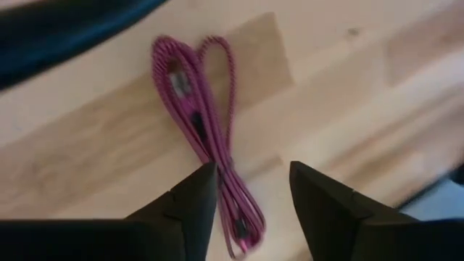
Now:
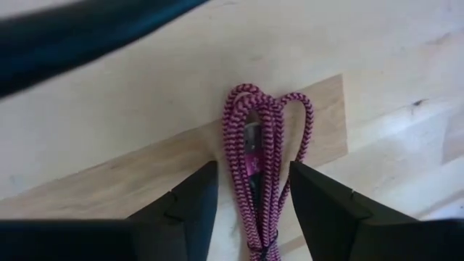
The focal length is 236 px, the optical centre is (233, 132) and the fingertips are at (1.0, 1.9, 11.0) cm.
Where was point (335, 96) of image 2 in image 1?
[270, 31]
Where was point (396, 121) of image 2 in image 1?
[335, 50]
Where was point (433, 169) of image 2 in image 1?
[377, 94]
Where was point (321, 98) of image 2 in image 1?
[256, 34]
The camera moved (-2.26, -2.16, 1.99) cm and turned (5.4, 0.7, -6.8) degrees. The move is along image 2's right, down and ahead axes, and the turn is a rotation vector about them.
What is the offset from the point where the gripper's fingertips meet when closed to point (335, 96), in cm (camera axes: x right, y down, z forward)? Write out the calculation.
Same point in image 1: (270, 31)
Lens distortion: small
Without the rotation = (270, 31) rotated by (-5.4, -0.7, 6.8) degrees = (276, 61)
Disparity in x = 276 - 335 = -59 px
Pixels from centre = 276 - 233 = 43 px
Depth = (focal length × move right - pixels from centre × move ahead) / disparity = (236 × (-2.26) - 43 × 1.99) / (-59) = (-533.36 - 85.57) / (-59) = -618.93 / (-59) = 10.5 cm
Right of the camera = (x - centre x) × depth / focal length = (335 - 233) × 10.5 / 236 = 4.5 cm
Down from the camera = (y - centre y) × depth / focal length = (96 - 132) × 10.5 / 236 = -1.6 cm
From the fingertips = (right, down, depth) - fingertips = (4.5, -1.6, 10.5) - (1.0, 1.9, 11.0) = (3.5, -3.5, -0.5) cm
If I closed now, would that point be between the fingertips? no
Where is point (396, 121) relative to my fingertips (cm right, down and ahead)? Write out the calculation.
Same point in image 1: (335, 50)
Lens distortion: small
Without the rotation = (335, 50) rotated by (-5.4, -0.7, 6.8) degrees = (337, 86)
Disparity in x = 337 - 396 = -59 px
Pixels from centre = 337 - 233 = 104 px
Depth = (focal length × move right - pixels from centre × move ahead) / disparity = (236 × (-2.26) - 104 × 1.99) / (-59) = (-533.36 - 206.96) / (-59) = -740.32 / (-59) = 12.5 cm
Right of the camera = (x - centre x) × depth / focal length = (396 - 233) × 12.5 / 236 = 8.6 cm
Down from the camera = (y - centre y) × depth / focal length = (121 - 132) × 12.5 / 236 = -0.6 cm
From the fingertips = (right, down, depth) - fingertips = (8.6, -0.6, 12.5) - (1.0, 1.9, 11.0) = (7.6, -2.5, 1.5) cm
If I closed now, would that point be between the fingertips? no
